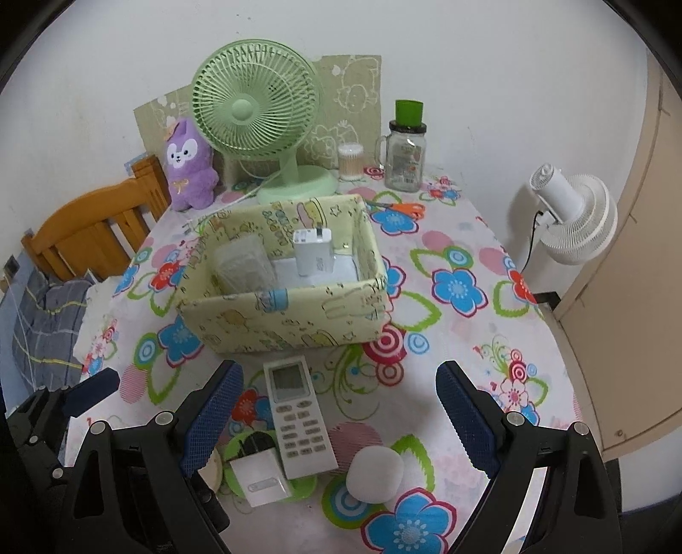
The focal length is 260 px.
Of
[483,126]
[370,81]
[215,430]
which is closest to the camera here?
[215,430]

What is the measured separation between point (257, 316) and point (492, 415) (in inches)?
7.71

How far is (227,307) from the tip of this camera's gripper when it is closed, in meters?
0.126

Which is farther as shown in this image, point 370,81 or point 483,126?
point 483,126

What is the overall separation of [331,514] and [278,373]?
0.487 ft

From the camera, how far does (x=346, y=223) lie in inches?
13.08

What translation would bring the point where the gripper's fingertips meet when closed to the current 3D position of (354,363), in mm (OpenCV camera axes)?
(15, 39, 142)

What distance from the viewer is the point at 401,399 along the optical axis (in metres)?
0.241

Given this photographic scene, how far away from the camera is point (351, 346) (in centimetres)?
28.5

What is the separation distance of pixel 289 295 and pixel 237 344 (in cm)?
10.0

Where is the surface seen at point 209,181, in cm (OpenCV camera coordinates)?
(-28.5, -24.2, 48.8)

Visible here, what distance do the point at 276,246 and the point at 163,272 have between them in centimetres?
23.3

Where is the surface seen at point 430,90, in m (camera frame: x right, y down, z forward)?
(0.207, -0.459, 0.440)

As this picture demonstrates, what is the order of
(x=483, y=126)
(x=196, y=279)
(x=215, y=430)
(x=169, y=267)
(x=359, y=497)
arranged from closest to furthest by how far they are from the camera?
(x=215, y=430) < (x=359, y=497) < (x=196, y=279) < (x=169, y=267) < (x=483, y=126)

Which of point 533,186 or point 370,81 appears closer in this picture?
point 370,81

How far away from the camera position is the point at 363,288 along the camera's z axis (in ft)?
0.696

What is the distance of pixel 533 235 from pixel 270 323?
2.339 ft

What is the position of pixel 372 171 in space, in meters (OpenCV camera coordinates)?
(0.077, -0.281, 0.566)

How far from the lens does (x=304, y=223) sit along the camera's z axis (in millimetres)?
326

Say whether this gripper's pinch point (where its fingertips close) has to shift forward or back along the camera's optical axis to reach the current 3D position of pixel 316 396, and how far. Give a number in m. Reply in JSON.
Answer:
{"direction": "forward", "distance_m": 0.099}

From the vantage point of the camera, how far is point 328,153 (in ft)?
1.849

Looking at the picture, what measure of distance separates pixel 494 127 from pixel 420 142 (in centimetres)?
30.6

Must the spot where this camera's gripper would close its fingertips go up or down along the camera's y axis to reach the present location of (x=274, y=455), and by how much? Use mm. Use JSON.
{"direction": "down", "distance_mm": 97}

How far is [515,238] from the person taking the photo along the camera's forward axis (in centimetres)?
78.6

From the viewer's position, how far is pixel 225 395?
0.303 ft

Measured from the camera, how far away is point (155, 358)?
11.06 inches
